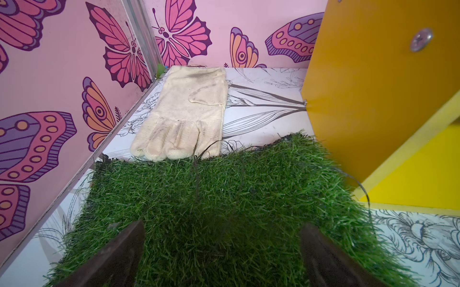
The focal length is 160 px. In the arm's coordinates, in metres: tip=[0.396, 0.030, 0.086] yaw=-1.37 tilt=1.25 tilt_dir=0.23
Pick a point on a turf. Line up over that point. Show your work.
Turf: pixel (224, 186)
Where the gripper would land: (224, 254)
Error right in the picture: about 0.001 m
Error up in the picture: about 0.057 m
Picture right, in the arm's axes = (cos(yaw), sin(yaw)) = (cos(-1.37), sin(-1.37)) = (0.199, -0.980)
Picture up, in the arm's axes = (-sin(yaw), cos(yaw)) = (0.980, 0.199)
Move = error right * picture right + error up * picture up = 0.001 * (0.199, -0.980) + 0.057 * (0.980, 0.199) = (0.056, 0.010) m
New position = tip + move = (0.396, 0.030) + (0.056, 0.010) = (0.452, 0.040) m
Length of the move = sqrt(0.056^2 + 0.010^2) = 0.057 m
Lined up already (within 0.02 m)? 0.057 >= 0.02, so no
